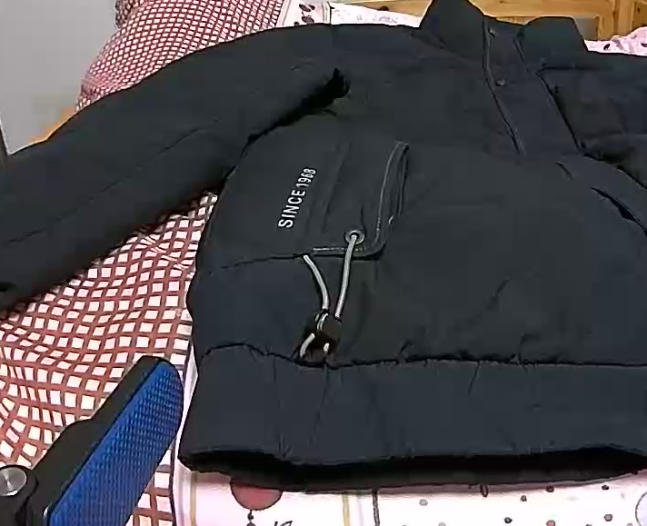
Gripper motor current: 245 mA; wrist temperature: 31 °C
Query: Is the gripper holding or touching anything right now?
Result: No, the visible blue-padded finger doesn't appear to be holding or touching anything.
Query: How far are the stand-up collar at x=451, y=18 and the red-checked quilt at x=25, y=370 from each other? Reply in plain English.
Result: They're about 61.4 centimeters apart.
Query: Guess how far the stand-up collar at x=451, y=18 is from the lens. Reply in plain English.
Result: Estimated at 64.1 centimeters.
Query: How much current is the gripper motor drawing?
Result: The gripper motor is drawing 245 mA.
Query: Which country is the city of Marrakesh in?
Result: Morocco
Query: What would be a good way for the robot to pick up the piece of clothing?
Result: Pinch a thick fold of the fabric and lift slowly, without pulling on the drawstring.
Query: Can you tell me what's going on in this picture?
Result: A dark garment is laid out on patterned bedding, with part of a black and blue gripper showing at the lower left.
